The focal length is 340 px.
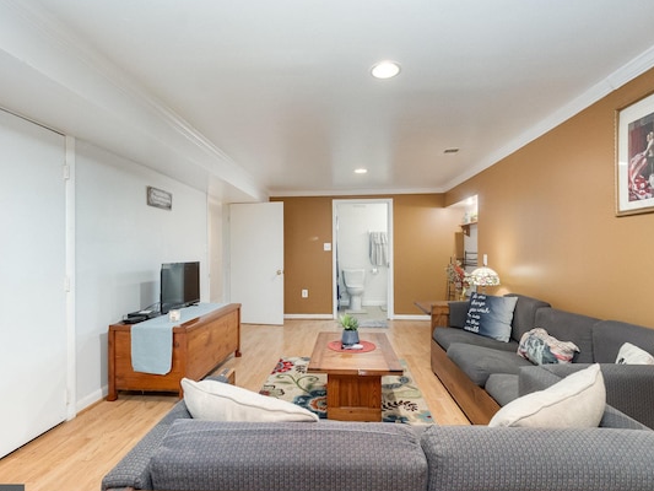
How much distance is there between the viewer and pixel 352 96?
2.43 meters

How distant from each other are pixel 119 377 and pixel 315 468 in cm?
270

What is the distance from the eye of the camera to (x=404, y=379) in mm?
3195

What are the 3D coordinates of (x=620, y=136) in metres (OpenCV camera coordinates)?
(1.83, -0.68, 2.13)

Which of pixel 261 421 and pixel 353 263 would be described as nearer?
pixel 261 421

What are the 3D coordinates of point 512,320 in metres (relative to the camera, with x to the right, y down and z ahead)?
(1.66, 0.67, 3.03)

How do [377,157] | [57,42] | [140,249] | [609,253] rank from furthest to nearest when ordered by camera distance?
[377,157]
[140,249]
[609,253]
[57,42]

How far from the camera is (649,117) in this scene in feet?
6.31

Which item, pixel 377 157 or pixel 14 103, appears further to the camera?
pixel 377 157

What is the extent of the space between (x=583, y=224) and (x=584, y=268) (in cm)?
32

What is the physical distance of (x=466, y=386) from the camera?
95.6 inches

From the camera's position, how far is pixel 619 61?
2.01 m

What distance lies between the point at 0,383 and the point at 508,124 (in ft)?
13.4

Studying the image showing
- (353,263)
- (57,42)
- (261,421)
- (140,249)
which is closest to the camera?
(261,421)

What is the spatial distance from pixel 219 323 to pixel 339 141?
7.12ft

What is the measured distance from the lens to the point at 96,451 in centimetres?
212

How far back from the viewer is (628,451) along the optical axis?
30.8 inches

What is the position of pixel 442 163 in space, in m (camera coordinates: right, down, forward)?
(1.46, -1.03, 4.34)

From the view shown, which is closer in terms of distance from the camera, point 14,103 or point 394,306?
point 14,103

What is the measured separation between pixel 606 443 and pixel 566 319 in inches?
73.1

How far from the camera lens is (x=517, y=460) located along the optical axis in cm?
77

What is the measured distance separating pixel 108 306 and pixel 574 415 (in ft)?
10.5

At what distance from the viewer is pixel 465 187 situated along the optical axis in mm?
4925
